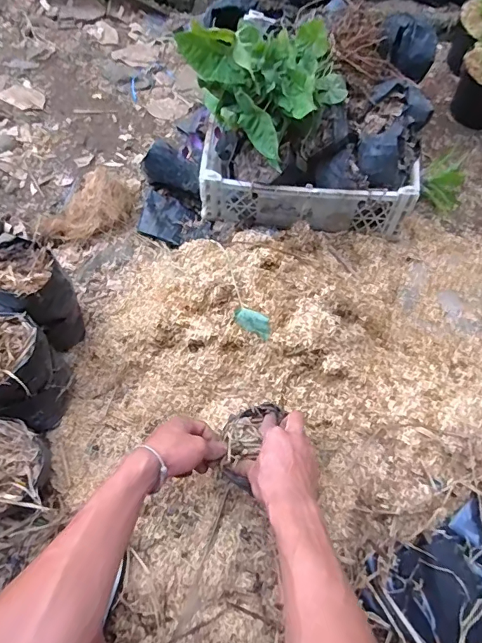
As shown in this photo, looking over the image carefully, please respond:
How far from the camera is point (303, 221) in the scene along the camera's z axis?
0.814 meters

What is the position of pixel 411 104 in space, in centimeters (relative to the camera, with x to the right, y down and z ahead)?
(31.9, -40.6, 82.3)

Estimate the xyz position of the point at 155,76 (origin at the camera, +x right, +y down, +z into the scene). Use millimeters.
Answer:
(-213, -612, 1097)

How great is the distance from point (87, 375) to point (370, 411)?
447mm

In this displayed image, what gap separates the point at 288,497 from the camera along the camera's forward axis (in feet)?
1.531

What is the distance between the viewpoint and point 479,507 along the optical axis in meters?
0.593

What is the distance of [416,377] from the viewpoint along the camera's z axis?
700 millimetres

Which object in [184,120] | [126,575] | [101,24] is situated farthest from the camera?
[101,24]

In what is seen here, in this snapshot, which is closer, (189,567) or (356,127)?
(189,567)

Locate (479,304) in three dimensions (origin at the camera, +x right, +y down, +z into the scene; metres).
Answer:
(0.451, -0.033, 0.833)

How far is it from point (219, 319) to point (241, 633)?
0.417 m

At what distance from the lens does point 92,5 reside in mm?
1178

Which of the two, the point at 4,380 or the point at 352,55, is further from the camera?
the point at 352,55

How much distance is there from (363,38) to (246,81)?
25.0 centimetres

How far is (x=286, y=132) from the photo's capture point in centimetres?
76.2

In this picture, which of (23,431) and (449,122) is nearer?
(23,431)

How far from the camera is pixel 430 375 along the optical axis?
708mm

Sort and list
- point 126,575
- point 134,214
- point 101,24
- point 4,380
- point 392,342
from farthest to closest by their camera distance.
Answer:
point 101,24
point 134,214
point 392,342
point 126,575
point 4,380

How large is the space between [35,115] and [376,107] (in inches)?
29.47

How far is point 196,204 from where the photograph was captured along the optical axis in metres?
0.896

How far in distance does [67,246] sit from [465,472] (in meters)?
0.760

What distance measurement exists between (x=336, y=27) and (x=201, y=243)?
1.554 ft

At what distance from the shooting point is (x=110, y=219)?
82.5cm
